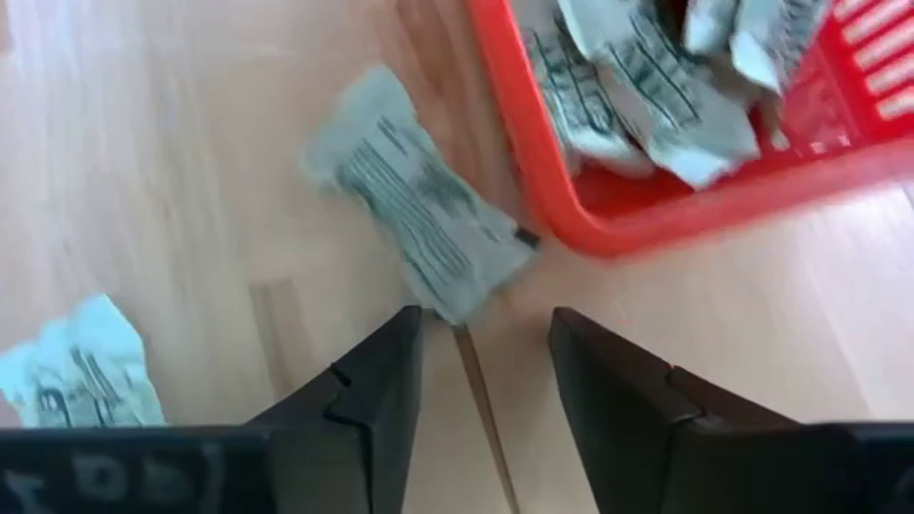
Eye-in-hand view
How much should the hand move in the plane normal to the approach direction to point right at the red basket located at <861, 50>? It's 9cm right and 6cm up.
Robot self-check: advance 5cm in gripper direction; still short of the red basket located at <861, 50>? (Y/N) N
